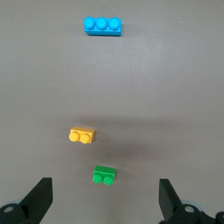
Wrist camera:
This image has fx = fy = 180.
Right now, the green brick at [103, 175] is 383 millimeters from the gripper tips.
